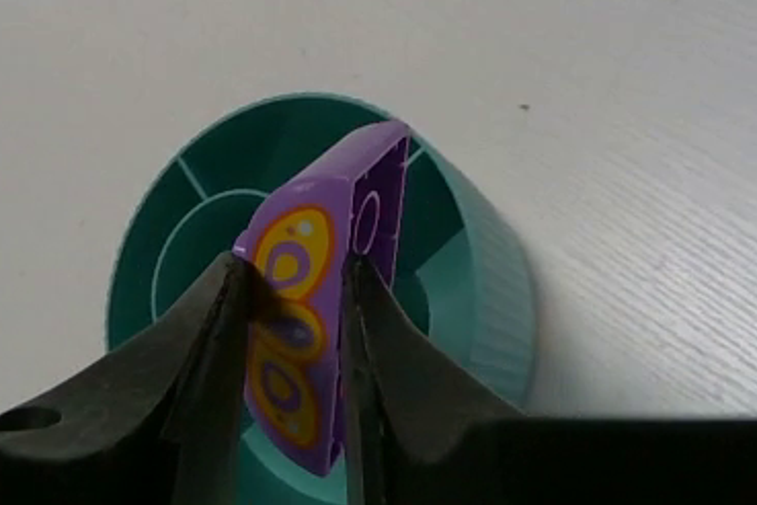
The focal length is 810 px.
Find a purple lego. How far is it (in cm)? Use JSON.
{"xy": [341, 206], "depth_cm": 13.7}
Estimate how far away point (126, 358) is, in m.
0.095
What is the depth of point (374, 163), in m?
0.150
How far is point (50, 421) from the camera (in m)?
0.074
